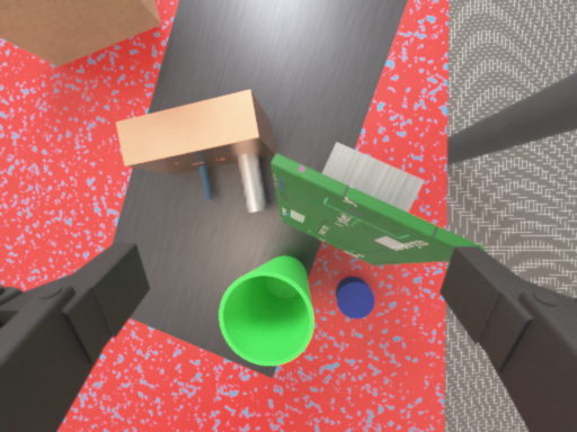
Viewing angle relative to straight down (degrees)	8 deg
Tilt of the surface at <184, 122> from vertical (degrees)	90 deg
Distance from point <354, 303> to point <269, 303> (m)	0.085 m
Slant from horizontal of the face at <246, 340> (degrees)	84 deg
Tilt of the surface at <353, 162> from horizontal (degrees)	0 deg
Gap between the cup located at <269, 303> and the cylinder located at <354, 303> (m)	0.030 m
